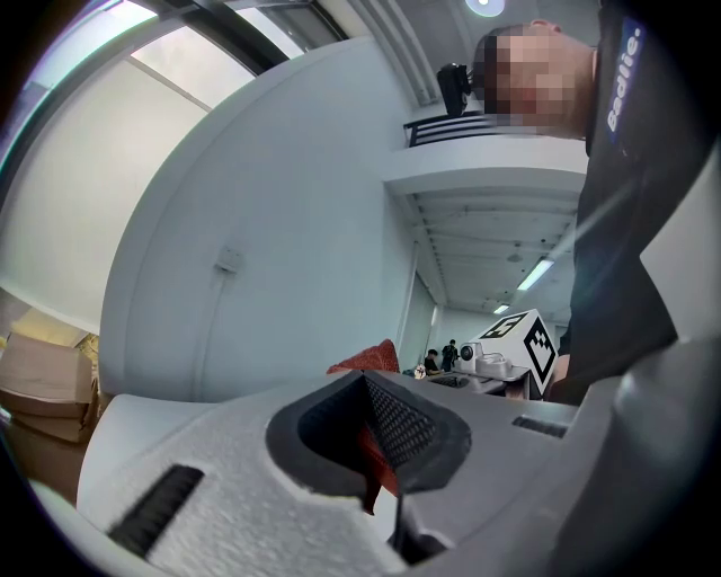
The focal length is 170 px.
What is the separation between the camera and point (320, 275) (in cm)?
90.1

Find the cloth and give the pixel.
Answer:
(377, 451)

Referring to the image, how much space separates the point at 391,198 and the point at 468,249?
150.6 cm

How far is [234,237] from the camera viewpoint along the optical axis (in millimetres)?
530

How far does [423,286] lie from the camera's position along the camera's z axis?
3340mm

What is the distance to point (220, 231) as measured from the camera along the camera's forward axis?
0.48 meters

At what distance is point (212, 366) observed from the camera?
47.1 cm

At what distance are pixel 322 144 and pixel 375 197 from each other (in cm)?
60.2

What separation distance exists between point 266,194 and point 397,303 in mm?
1550

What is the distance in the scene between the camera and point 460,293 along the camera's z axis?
381.6 cm

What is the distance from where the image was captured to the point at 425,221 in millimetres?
2010

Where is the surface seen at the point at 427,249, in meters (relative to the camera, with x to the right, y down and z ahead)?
(0.967, -0.561, 2.346)

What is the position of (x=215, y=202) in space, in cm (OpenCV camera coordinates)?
(-50.9, -30.2, 45.0)

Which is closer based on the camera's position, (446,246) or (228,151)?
(228,151)

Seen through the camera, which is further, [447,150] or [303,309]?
[447,150]

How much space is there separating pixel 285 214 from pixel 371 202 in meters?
0.77

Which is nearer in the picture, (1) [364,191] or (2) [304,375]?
(2) [304,375]

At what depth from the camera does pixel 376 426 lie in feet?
0.27
